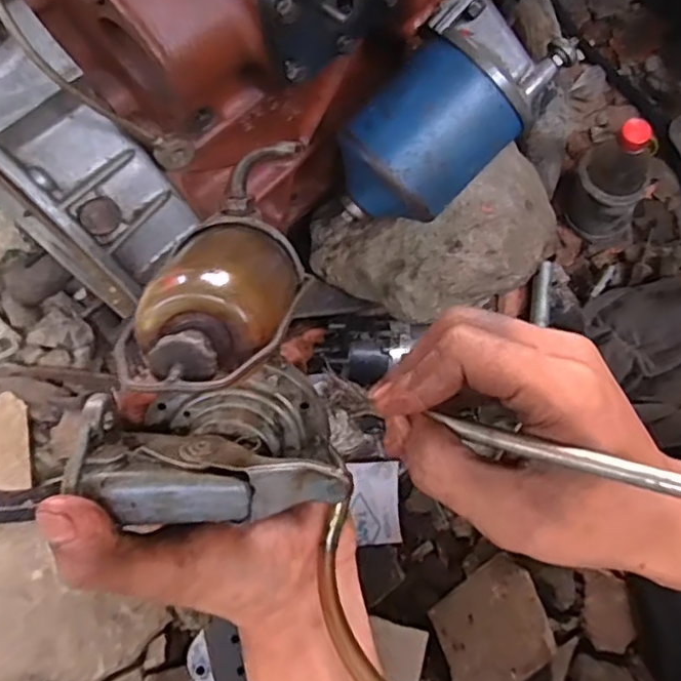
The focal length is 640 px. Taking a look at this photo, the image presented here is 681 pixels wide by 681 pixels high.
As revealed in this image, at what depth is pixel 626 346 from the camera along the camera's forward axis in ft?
2.127

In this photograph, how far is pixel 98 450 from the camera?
10.72 inches

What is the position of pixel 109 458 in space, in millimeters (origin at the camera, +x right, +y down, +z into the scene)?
(-85, 42, 269)

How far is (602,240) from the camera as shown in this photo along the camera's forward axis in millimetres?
741

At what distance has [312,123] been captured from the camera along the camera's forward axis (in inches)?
21.71

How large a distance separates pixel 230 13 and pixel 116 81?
0.339ft

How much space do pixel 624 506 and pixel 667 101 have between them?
74.5 cm

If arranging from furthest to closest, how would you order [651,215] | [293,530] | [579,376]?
[651,215] → [293,530] → [579,376]

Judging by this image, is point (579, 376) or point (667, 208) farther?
point (667, 208)

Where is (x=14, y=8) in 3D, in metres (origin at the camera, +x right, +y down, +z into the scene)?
(-0.182, -0.190, 0.369)

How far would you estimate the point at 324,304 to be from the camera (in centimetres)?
70.1

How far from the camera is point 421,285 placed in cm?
57.3

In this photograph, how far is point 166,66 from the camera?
1.179 feet

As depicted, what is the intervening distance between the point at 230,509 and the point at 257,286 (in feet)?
0.284

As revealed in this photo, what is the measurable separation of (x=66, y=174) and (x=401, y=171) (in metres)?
0.222

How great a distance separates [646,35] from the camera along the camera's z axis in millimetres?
800

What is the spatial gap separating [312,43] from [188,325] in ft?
0.839

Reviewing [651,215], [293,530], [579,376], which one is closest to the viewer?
[579,376]

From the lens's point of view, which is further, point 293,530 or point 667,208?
point 667,208

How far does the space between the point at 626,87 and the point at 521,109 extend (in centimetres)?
43.3

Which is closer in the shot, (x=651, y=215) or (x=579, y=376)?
(x=579, y=376)

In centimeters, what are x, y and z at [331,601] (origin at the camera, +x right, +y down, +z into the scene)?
(-0.1, 10.3, 28.1)

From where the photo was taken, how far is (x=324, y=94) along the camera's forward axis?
0.537m
